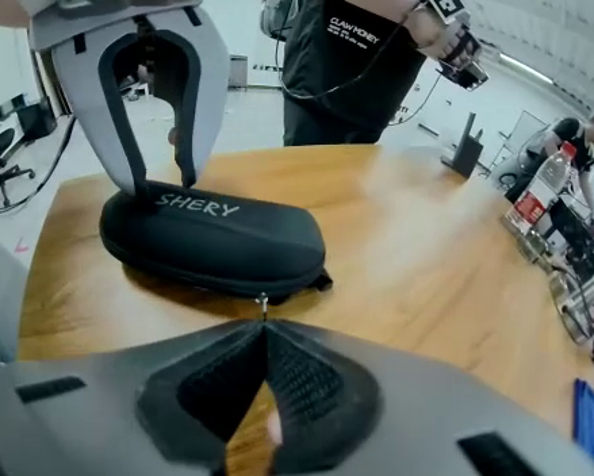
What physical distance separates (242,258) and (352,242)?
0.421 ft

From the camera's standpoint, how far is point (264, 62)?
3.383m

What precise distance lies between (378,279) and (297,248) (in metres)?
0.103

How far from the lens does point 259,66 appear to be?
132.89 inches

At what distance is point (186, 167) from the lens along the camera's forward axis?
0.094 m

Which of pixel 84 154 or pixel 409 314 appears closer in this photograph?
pixel 409 314

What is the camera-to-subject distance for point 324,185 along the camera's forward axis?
10.24 inches

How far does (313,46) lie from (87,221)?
1.972 feet

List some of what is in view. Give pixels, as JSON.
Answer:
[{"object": "black glasses case", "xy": [217, 240]}]

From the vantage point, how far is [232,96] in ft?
10.104

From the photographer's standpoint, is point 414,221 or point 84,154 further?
point 84,154

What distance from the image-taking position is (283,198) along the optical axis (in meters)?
0.224

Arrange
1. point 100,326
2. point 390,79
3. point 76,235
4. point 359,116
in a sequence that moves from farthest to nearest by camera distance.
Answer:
1. point 359,116
2. point 390,79
3. point 76,235
4. point 100,326

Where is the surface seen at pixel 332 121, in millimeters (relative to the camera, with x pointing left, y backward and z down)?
(-108, -530, -328)

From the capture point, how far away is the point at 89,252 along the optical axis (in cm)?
11.9

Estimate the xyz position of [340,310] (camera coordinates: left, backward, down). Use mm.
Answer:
(-33, -152, 54)

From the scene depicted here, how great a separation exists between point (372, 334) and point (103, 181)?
315 mm

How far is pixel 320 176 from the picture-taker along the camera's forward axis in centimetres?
27.4
